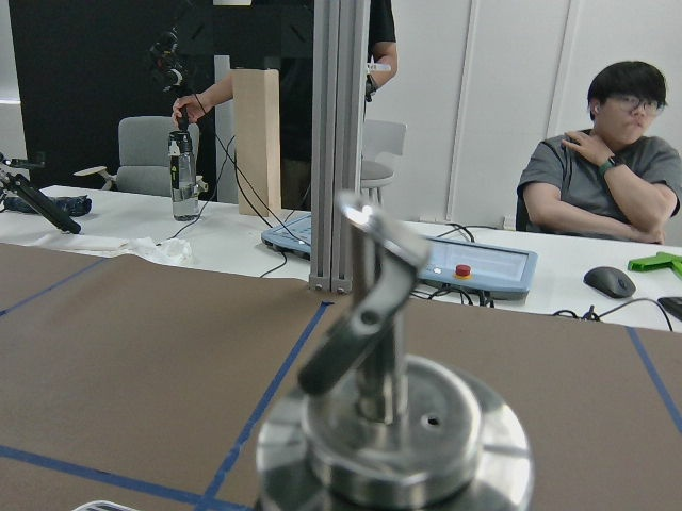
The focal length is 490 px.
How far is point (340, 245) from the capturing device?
68.0 centimetres

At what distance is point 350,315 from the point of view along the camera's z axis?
0.564 ft

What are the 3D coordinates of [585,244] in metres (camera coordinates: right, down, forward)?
(0.613, -0.024, 1.241)

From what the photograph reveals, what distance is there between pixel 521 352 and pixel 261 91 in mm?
974

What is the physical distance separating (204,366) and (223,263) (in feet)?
1.83

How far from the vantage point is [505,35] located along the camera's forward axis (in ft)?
7.33

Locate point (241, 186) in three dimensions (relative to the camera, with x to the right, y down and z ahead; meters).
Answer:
(-0.284, -0.189, 1.387)

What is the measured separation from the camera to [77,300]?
2.232 feet

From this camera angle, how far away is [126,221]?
4.376 feet

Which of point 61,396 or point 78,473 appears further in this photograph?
point 61,396

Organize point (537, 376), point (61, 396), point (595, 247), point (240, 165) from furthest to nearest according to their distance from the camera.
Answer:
point (240, 165)
point (595, 247)
point (537, 376)
point (61, 396)

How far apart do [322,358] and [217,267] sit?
921 millimetres

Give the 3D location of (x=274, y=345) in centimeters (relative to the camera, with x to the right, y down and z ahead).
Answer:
(-8.1, 11.0, 58.9)

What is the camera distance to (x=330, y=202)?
0.66 m

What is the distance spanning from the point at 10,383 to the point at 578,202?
4.869ft

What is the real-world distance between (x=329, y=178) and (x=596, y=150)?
3.878 feet

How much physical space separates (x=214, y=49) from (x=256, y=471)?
1.15 meters

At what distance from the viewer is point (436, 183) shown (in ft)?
8.34

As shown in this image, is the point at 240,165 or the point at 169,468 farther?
the point at 240,165

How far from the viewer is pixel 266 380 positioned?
1.719 feet

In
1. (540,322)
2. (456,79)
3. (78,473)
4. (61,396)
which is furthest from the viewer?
(456,79)

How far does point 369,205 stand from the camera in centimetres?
18.4
